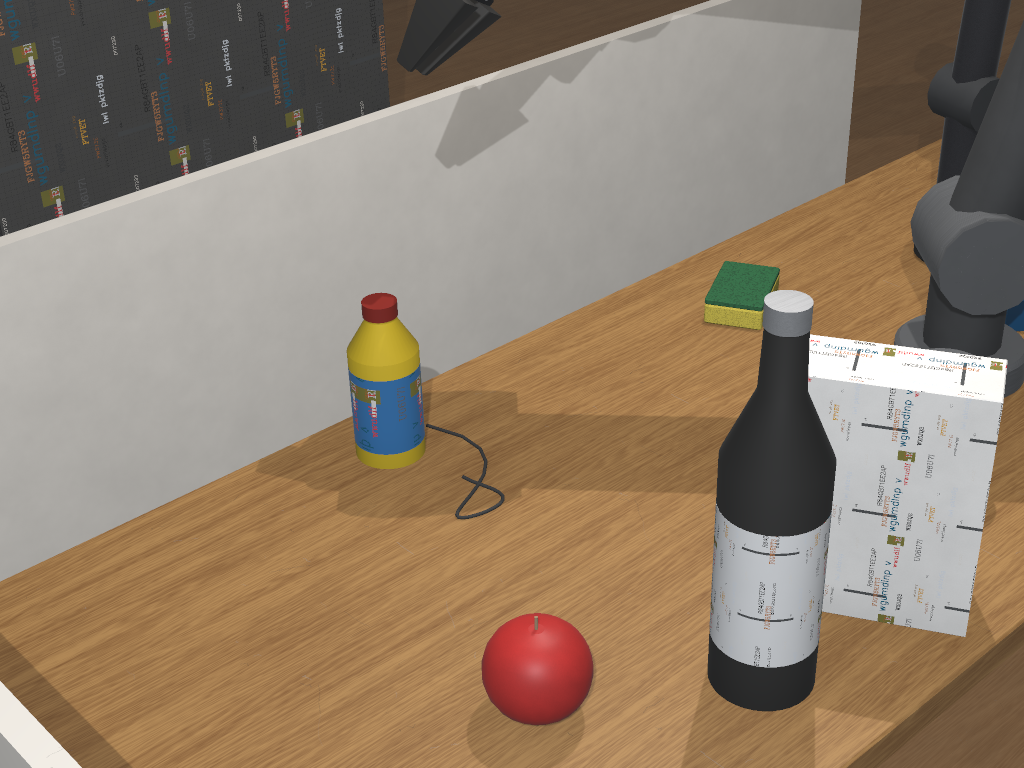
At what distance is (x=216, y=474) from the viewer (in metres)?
1.700

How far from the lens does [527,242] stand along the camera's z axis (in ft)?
6.254

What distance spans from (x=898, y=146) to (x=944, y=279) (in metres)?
2.656

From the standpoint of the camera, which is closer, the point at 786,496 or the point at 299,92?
the point at 786,496

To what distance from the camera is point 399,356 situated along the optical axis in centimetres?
128.6

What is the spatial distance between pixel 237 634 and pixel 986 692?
1367 millimetres

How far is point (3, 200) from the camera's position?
9.102 ft

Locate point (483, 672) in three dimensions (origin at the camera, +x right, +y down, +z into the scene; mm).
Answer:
(-19, 196, 1046)

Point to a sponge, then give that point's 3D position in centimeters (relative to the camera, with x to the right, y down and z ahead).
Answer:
(740, 294), at (22.8, -8.9, 153.7)

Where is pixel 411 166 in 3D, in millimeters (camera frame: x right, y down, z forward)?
(-113, -244, 1729)

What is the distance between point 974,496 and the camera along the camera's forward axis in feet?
3.494

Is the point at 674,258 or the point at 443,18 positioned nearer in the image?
the point at 443,18

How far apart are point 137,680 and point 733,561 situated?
43.8 centimetres

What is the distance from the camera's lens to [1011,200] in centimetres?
132.1

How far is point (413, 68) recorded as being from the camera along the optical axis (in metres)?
1.266

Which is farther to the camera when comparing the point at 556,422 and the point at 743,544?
the point at 556,422

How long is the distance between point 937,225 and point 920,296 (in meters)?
0.230

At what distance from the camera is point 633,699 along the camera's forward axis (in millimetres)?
1080
